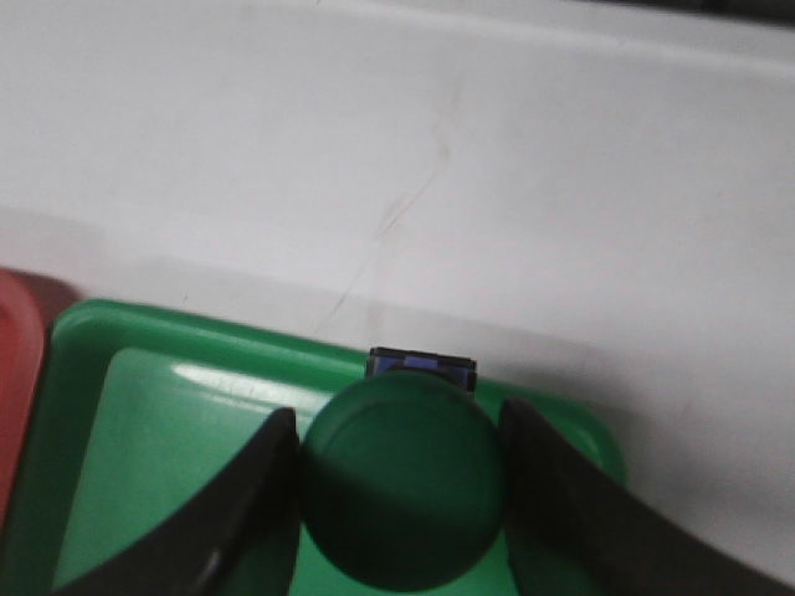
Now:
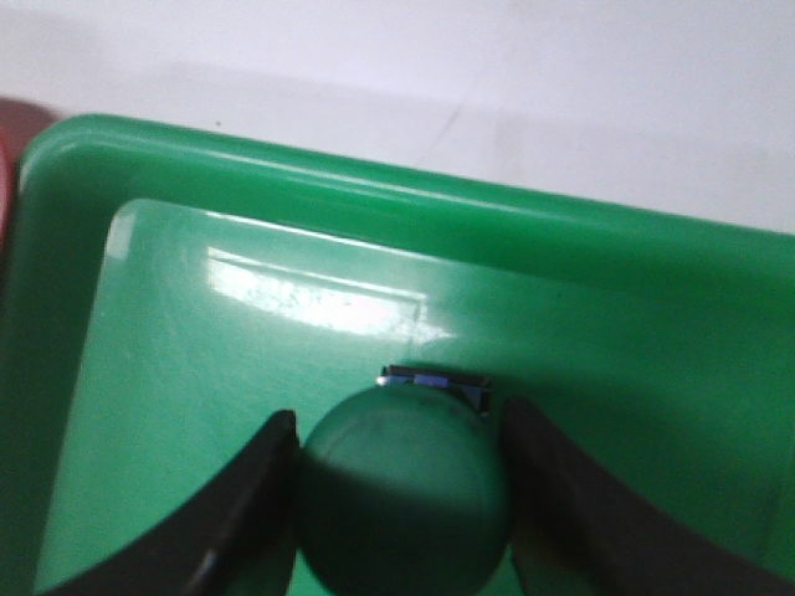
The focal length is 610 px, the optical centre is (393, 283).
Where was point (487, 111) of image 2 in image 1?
[362, 297]
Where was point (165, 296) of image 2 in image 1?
[144, 414]
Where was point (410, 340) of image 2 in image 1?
hidden
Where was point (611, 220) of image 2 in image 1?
hidden
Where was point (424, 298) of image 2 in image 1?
hidden
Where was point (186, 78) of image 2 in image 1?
[166, 267]
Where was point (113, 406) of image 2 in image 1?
[104, 491]
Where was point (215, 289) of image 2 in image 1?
[179, 410]
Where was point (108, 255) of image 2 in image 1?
[106, 386]
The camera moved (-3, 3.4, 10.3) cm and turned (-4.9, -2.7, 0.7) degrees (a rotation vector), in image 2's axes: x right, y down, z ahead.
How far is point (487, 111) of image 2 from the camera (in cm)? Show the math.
Same point in image 1: (362, 297)
Lens distortion: small
Without the rotation = (362, 297) rotated by (4.9, 2.7, -0.7) degrees = (391, 245)
Disparity in y = 245 − 111 = 134 px
Pixels from centre = 245 − 283 = -38 px
Depth = (focal length × move down − pixels from centre × move ahead) ÷ disparity = (610 × 3.4 − (-38) × 10.3) ÷ 134 = (2074 − (-391.4)) ÷ 134 = 2465.4 ÷ 134 = 18.4 cm
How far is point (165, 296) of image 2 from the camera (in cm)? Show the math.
Same point in image 1: (144, 414)
Lens distortion: small
Without the rotation = (144, 414) rotated by (4.9, 2.7, -0.7) degrees = (182, 361)
Disparity in y = 361 − 296 = 65 px
Pixels from centre = 361 − 283 = 78 px
Depth = (focal length × move down − pixels from centre × move ahead) ÷ disparity = (610 × 3.4 − 78 × 10.3) ÷ 65 = (2074 − 803.4) ÷ 65 = 1270.6 ÷ 65 = 19.5 cm
